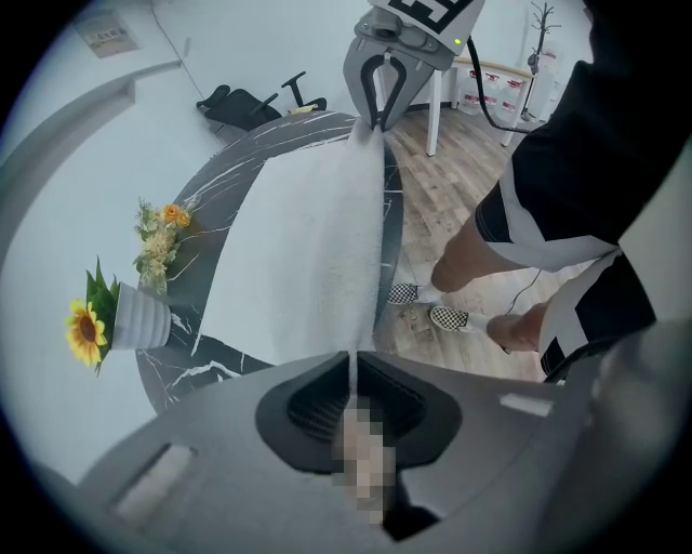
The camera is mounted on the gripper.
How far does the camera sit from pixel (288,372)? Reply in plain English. It's about 74 millimetres away.
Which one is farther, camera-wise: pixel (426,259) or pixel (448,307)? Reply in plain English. The farther one is pixel (426,259).
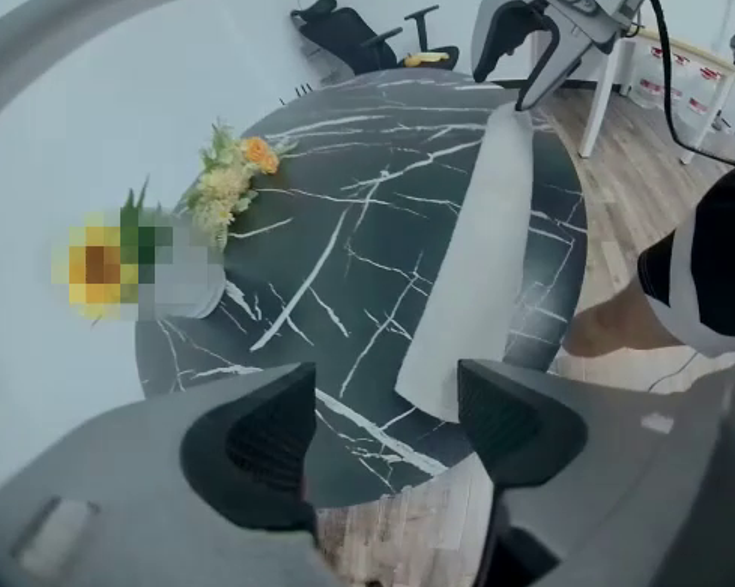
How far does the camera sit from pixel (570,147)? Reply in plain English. It's about 846 millimetres away.
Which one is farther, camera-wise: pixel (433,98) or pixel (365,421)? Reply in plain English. The farther one is pixel (433,98).
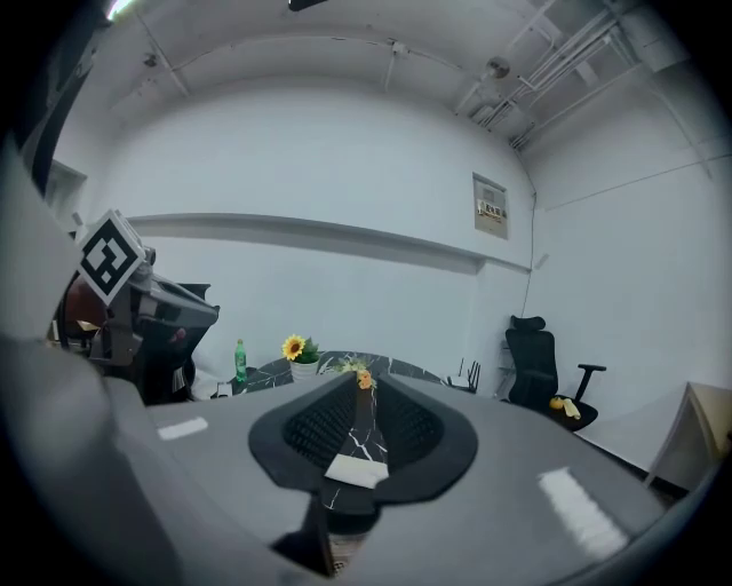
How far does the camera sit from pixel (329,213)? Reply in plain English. It's about 1005 millimetres away.
